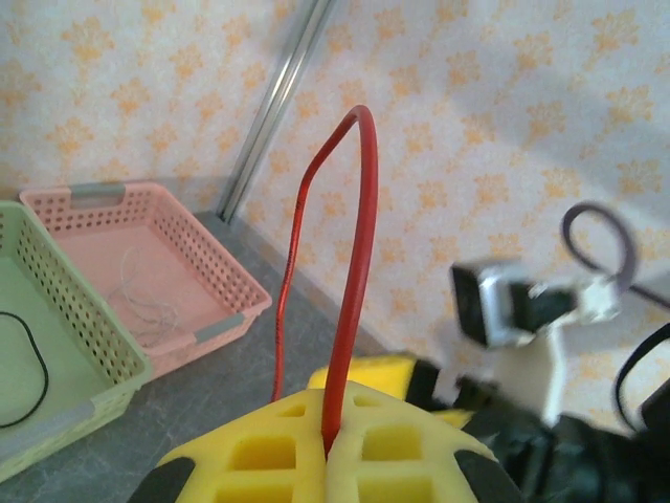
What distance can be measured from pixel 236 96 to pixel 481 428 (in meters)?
0.686

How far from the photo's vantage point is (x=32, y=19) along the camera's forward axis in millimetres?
414

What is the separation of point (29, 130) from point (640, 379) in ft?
2.773

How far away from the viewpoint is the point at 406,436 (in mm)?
71

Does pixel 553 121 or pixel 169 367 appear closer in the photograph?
pixel 169 367

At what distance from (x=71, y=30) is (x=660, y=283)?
0.796 meters

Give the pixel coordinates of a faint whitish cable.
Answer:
[147, 299]

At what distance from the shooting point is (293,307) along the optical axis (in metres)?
0.739

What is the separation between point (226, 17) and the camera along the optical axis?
587mm

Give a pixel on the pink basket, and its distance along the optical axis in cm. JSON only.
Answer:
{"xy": [200, 262], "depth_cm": 65.2}

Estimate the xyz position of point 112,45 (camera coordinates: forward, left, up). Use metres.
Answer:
(0.490, 0.261, 0.248)

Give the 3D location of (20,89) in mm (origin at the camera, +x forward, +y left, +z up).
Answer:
(445, 338, 177)

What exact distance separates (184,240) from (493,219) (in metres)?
0.493

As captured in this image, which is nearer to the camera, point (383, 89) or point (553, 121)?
point (553, 121)

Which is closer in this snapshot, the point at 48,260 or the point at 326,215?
the point at 48,260

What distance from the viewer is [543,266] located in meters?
0.626

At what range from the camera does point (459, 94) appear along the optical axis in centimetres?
62.9

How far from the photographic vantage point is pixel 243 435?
7.0cm

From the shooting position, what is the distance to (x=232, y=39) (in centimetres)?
62.2
